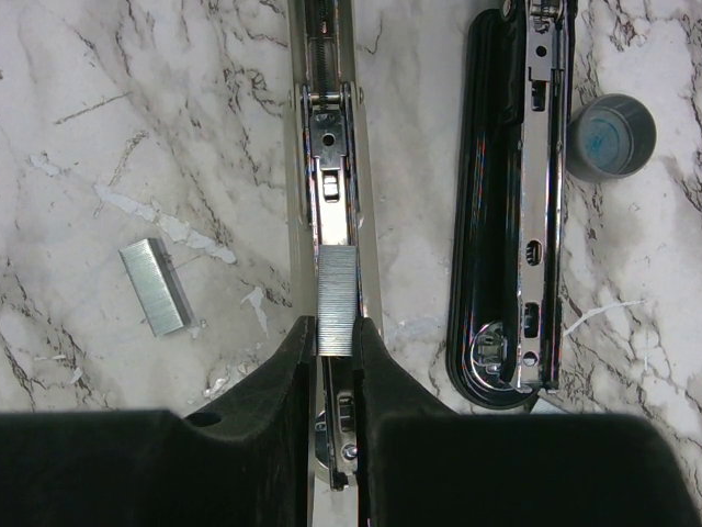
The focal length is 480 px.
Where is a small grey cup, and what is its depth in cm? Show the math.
Pixel: (611, 131)
Edges: (611, 94), (611, 179)
Apparent size = 179 - 94 = 85 px
Physical size: about 3.2 cm
Distance from the camera = focal length * physical size / apparent size = 480 * 3.2 / 85 = 18.1 cm
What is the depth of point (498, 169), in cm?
17.5
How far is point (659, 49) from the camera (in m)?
0.197
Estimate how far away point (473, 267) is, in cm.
18.4
